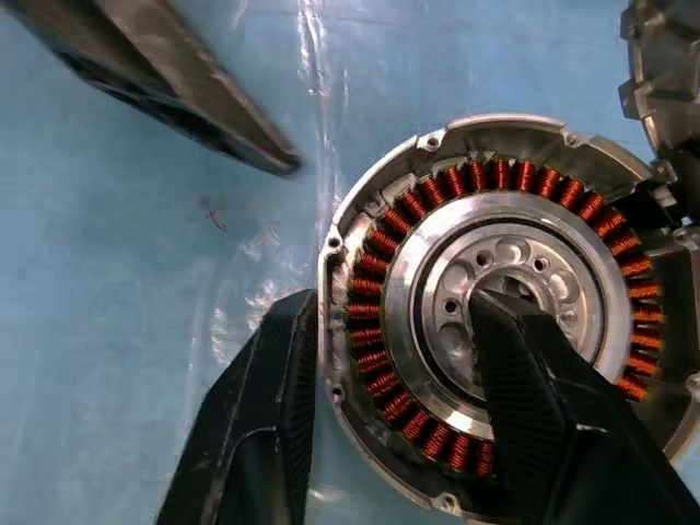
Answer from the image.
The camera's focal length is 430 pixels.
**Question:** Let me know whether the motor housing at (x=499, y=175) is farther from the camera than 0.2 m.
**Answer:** no

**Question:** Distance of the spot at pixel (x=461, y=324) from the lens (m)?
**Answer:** 0.103 m

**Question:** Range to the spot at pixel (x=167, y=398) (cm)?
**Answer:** 12.3 cm

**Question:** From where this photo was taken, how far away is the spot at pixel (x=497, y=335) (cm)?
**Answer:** 8.6 cm

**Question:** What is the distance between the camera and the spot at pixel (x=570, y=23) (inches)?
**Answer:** 6.4 in

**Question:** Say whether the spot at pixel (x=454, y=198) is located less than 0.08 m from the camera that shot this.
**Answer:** no

